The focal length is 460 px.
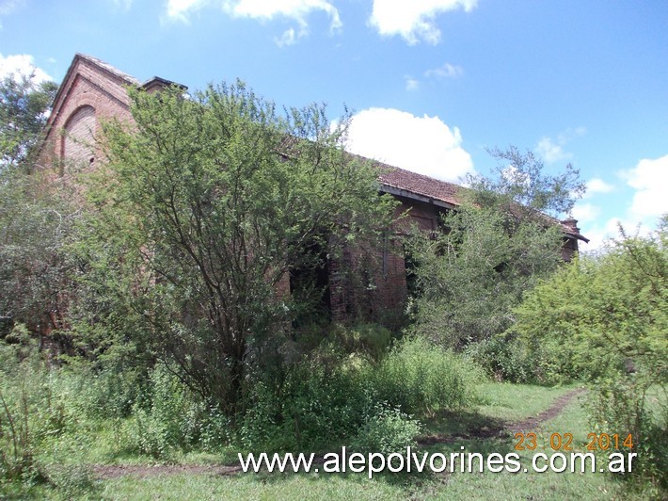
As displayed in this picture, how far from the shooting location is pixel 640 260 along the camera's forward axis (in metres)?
4.79

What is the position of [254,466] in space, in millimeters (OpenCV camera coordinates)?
(-1000, 2716, 5816)

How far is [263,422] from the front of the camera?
6699 millimetres

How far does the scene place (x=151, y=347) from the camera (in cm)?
705

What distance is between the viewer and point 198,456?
634 centimetres

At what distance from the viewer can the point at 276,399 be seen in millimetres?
7047

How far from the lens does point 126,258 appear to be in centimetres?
712

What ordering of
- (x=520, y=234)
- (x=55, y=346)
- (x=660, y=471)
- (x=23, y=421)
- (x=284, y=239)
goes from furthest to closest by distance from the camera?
(x=520, y=234), (x=55, y=346), (x=284, y=239), (x=23, y=421), (x=660, y=471)

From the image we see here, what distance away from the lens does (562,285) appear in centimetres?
546

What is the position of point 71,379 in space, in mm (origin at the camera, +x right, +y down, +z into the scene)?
(-4595, 2269, 8109)

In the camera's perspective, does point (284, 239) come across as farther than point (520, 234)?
No

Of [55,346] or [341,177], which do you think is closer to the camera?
[341,177]

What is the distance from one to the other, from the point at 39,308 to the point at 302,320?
22.4 feet

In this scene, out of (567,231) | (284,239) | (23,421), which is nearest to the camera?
(23,421)

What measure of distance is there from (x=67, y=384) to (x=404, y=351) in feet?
21.5

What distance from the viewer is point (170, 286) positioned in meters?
7.13

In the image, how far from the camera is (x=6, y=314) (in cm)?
1084

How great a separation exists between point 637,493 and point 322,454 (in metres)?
3.60

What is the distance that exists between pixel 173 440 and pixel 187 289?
2.16 meters

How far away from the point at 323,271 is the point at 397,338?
2.73 meters

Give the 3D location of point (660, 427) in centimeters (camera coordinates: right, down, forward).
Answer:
(356, 192, 504)

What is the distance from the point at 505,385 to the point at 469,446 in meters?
5.20
